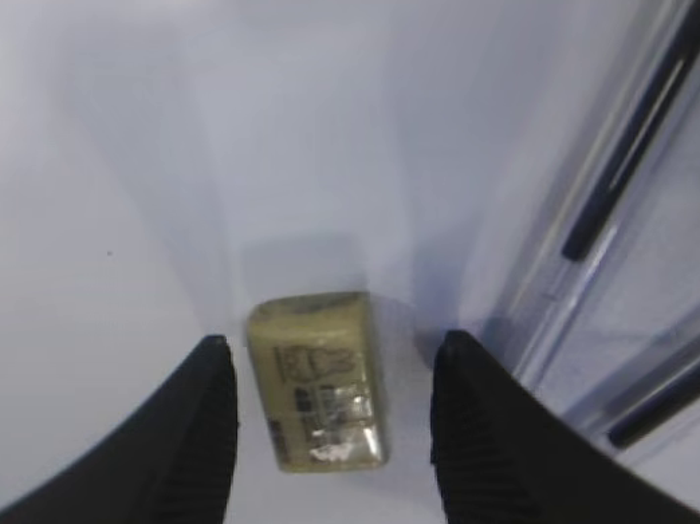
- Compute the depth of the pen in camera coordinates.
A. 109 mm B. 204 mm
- A. 109 mm
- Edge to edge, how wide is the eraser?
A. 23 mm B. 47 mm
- A. 23 mm
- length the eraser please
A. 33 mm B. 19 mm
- A. 33 mm
